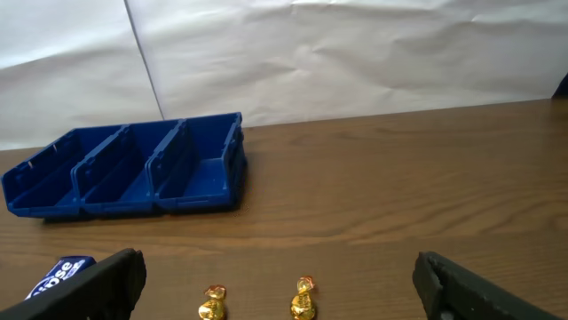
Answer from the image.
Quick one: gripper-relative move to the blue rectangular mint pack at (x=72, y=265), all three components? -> 225 millimetres to the left / 166 millimetres down / 140 millimetres forward
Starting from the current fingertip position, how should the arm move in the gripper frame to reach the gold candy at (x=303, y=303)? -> 16 millimetres to the right / 155 millimetres down / 92 millimetres forward
